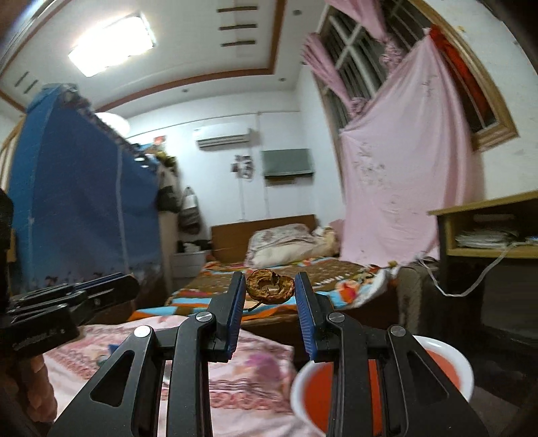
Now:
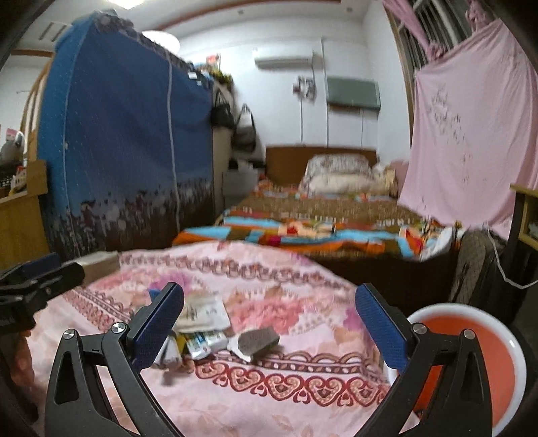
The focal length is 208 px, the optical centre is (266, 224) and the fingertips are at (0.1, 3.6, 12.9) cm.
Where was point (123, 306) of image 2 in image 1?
[91, 358]
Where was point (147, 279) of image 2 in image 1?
[107, 343]
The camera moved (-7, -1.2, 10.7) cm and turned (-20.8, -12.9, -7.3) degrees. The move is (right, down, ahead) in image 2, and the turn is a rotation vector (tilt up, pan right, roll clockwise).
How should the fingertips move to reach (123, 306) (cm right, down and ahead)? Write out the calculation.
In image 1: (91, 358)
Lens distortion: too large to triangulate
Depth by eye ≈ 21.6 cm
Right of the camera ≈ -19.5 cm
Down from the camera ≈ 11.1 cm
From the fingertips = (right, down, depth) − fingertips = (-19.5, 11.1, 21.6) − (0.1, 3.6, 12.9) = (-19.6, 7.5, 8.7) cm
Would the fingertips close on that exact spot? no
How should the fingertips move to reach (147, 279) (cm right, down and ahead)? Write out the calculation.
In image 1: (107, 343)
Lens distortion: too large to triangulate
Depth by eye ≈ 29.6 cm
Right of the camera ≈ -20.0 cm
Down from the camera ≈ 9.2 cm
From the fingertips = (right, down, depth) − fingertips = (-20.0, 9.2, 29.6) − (0.1, 3.6, 12.9) = (-20.1, 5.6, 16.7) cm
Would the fingertips close on that exact spot? no
